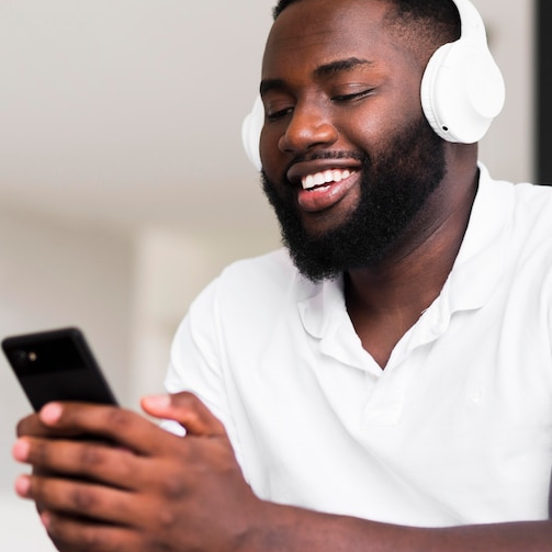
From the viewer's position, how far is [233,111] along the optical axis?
5459 millimetres

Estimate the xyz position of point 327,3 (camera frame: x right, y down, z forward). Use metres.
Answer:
(0.07, -0.36, 1.38)

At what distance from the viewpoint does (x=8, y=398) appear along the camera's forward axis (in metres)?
6.88

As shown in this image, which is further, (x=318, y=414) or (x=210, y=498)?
(x=318, y=414)

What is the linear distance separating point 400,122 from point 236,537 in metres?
0.72

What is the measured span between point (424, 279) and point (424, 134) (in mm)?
185

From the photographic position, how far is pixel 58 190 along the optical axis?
22.2 ft

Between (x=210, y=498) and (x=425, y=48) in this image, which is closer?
(x=210, y=498)

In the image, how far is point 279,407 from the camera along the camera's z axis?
1.30 m

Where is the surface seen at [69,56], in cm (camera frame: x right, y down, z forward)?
(-100, -107, 510)

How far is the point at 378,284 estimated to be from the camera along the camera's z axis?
1353mm

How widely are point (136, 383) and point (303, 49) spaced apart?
655 centimetres

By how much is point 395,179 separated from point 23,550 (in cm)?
176

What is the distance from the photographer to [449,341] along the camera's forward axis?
1202 millimetres

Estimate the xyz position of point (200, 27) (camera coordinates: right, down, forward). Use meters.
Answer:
(-0.35, -1.14, 4.81)

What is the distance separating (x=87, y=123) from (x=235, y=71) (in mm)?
1014

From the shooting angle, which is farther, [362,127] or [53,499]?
[362,127]

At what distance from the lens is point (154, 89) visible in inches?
210

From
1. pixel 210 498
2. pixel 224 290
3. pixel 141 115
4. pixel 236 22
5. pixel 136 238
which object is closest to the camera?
pixel 210 498

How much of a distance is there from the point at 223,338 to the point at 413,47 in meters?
0.46

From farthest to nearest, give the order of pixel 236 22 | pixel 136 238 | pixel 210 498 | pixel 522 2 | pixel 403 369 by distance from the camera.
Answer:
pixel 136 238 → pixel 236 22 → pixel 522 2 → pixel 403 369 → pixel 210 498

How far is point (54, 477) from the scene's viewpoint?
0.74 m

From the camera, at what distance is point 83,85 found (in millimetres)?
5323
